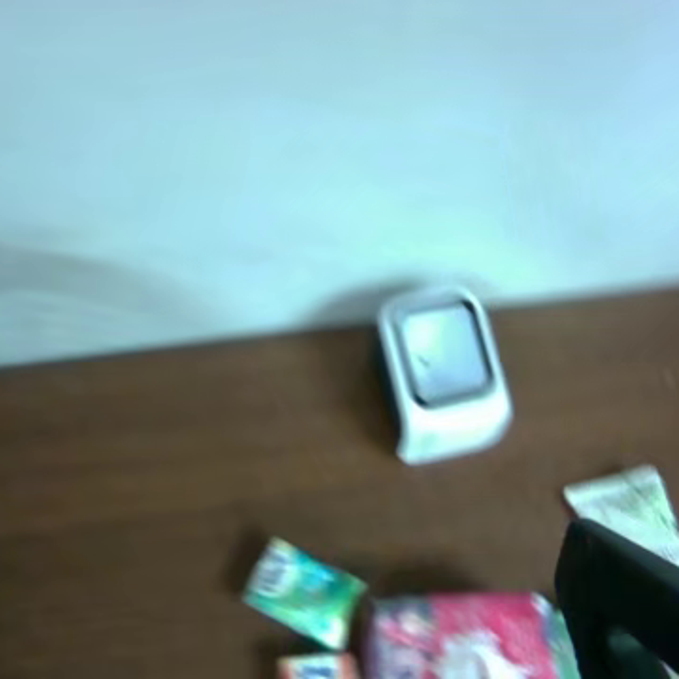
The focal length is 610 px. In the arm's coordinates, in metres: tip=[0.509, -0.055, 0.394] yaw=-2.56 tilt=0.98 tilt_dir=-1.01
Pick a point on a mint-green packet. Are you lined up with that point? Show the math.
Mint-green packet: pixel (306, 593)
Going straight down, the gripper lands at: (236, 662)
Error right in the picture: about 0.049 m
Error up in the picture: about 0.044 m
Picture right, in the arm's axes = (cos(yaw), sin(yaw)) = (cos(-2.56), sin(-2.56)) = (-0.836, -0.549)
Picture up, in the arm's axes = (-sin(yaw), cos(yaw)) = (0.549, -0.836)
Move = error right * picture right + error up * picture up = 0.049 * (-0.836, -0.549) + 0.044 * (0.549, -0.836) = (-0.017, -0.064) m
Target = tip + move = (0.509, -0.055) + (-0.017, -0.064) = (0.492, -0.119) m
Length of the move = sqrt((-0.017)^2 + (-0.064)^2) = 0.066 m
Lined up (within 0.02 m)? 0.066 >= 0.02, so no
